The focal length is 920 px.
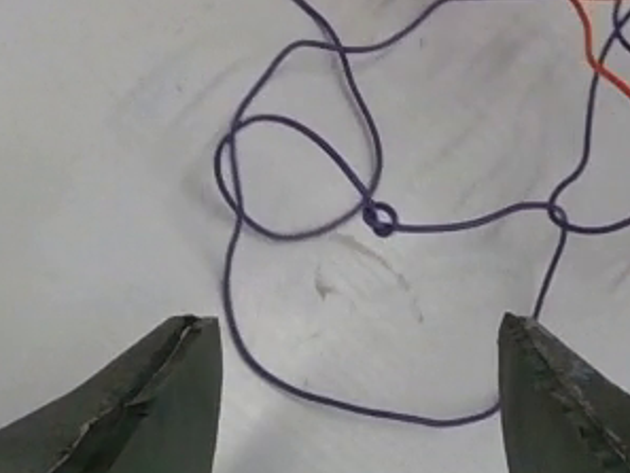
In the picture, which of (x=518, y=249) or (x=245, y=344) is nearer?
(x=245, y=344)

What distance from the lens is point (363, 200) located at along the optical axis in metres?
0.271

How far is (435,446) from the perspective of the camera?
0.258 m

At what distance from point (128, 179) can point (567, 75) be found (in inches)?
5.74

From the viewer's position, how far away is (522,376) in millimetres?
124

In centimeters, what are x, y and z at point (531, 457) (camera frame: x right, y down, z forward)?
(2.8, 2.9, 11.9)

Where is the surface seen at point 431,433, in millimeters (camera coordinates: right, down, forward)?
(33, 56, 259)

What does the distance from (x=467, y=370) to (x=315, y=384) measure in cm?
4.6

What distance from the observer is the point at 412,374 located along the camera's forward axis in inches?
10.30

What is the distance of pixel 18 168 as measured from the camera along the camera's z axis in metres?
0.252

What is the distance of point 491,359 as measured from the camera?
0.879ft

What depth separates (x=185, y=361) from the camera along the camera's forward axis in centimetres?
12.2

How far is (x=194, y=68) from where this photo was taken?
0.270 metres

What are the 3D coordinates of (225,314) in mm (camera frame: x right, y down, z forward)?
(-25, 22, 254)

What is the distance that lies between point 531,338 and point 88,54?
0.583ft

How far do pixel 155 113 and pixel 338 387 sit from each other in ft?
0.306

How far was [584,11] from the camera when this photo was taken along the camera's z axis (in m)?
0.306

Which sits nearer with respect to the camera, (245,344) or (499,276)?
(245,344)

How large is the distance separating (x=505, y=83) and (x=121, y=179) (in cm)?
12.5
